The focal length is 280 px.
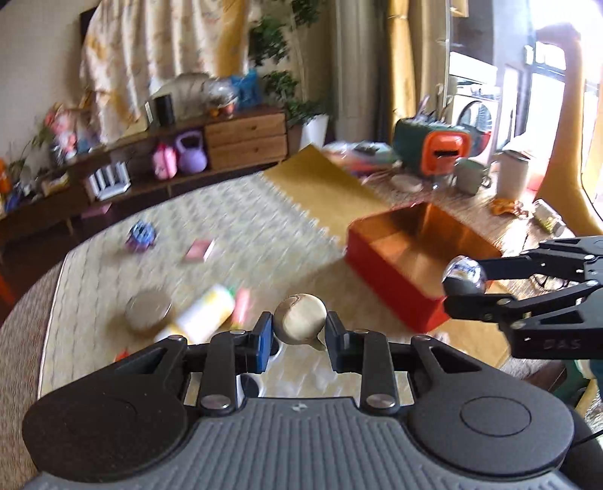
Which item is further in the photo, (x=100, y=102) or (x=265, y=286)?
(x=100, y=102)

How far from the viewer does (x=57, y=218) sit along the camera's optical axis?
1.360 m

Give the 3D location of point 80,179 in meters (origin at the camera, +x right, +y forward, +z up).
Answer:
(-1.388, 1.360, 0.451)

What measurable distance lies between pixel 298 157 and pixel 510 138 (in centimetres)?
264.3

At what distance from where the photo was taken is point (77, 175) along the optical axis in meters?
1.377

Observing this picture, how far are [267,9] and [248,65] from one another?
42.8cm

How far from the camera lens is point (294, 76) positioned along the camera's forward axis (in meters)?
1.635

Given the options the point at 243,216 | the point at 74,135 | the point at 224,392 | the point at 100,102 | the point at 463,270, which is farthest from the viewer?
the point at 74,135

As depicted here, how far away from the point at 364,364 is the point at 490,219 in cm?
61.6

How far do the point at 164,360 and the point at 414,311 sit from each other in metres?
0.296

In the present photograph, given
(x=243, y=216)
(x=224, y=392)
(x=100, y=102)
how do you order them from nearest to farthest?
1. (x=224, y=392)
2. (x=243, y=216)
3. (x=100, y=102)

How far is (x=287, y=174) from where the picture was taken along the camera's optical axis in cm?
70.3

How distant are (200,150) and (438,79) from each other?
1564mm

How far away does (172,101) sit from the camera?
155.4 centimetres

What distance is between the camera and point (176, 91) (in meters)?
1.564

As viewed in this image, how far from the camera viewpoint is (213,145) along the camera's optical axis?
1.563 meters

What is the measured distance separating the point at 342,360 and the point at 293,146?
5.976 ft

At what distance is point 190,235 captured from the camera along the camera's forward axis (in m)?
0.513

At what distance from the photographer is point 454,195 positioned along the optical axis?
614 mm

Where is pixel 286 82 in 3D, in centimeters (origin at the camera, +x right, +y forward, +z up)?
(-7.6, 161.9, 110.6)

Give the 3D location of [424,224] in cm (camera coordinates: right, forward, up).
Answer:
(22.8, 47.6, 4.8)

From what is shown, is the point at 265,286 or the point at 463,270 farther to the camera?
the point at 265,286

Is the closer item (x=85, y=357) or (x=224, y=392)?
(x=224, y=392)
